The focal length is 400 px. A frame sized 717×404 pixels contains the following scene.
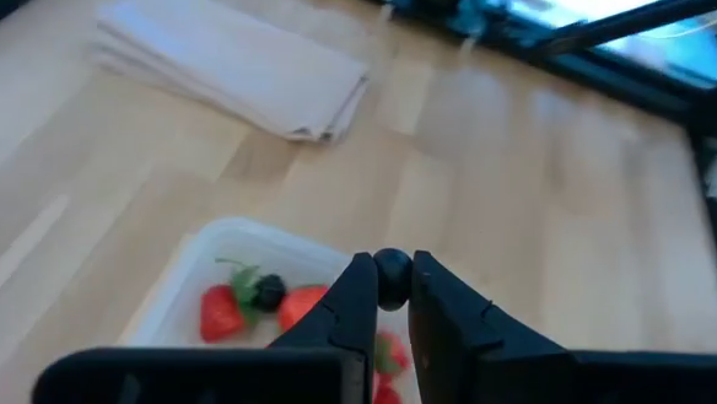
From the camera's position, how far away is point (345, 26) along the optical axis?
0.471m

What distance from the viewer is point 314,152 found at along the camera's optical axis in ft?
1.166

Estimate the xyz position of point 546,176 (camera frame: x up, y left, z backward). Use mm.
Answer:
(26, -192, -404)

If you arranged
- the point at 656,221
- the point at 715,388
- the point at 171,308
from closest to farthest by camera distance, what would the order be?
1. the point at 715,388
2. the point at 171,308
3. the point at 656,221

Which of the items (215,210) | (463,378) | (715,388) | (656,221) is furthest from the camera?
(656,221)

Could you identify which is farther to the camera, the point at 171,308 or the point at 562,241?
the point at 562,241

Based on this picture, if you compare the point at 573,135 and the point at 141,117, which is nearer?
the point at 141,117

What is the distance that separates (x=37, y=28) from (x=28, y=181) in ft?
0.574

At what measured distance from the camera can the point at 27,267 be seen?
25.5 cm

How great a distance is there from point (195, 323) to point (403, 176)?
0.211m

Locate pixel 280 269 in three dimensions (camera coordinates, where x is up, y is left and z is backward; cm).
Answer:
(-4.4, 5.1, -26.0)

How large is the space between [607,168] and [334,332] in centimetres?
46.0

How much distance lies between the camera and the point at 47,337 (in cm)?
23.7

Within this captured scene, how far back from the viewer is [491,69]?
1.583 ft

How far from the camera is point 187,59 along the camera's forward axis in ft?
1.231

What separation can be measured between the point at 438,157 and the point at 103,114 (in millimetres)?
299

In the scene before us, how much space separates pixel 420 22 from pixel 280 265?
1.251ft

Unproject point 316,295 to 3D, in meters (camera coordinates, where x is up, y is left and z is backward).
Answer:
(-0.059, 0.027, -0.250)

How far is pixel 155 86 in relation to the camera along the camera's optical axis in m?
0.357

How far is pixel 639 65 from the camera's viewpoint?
1.658 ft

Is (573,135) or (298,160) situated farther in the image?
(573,135)

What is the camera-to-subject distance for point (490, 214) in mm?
361

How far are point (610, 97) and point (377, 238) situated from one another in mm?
393
